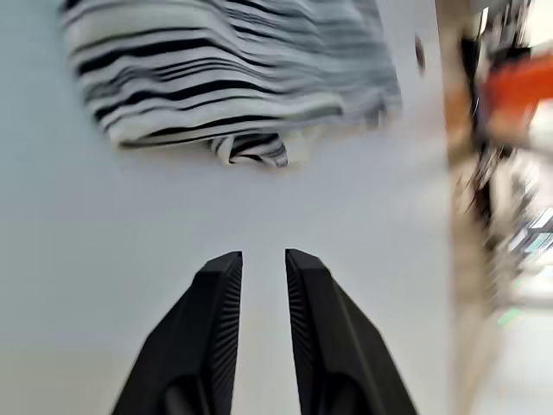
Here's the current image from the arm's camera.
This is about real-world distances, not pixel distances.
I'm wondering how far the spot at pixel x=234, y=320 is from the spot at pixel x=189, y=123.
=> Roughly 4.1in.
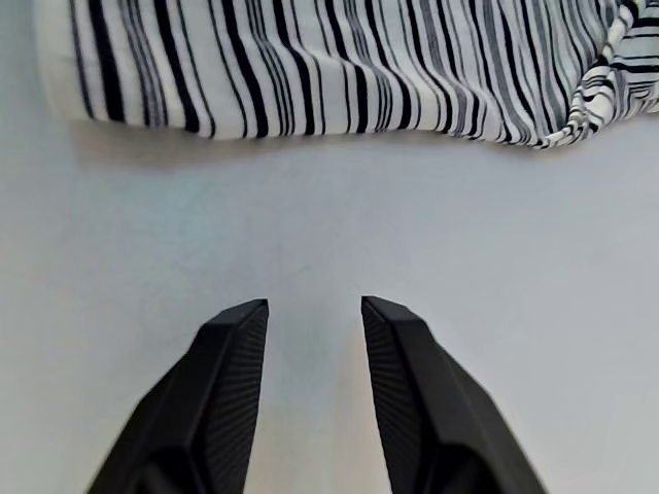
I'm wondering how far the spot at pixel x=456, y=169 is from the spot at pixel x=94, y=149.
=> Roughly 6.2in.
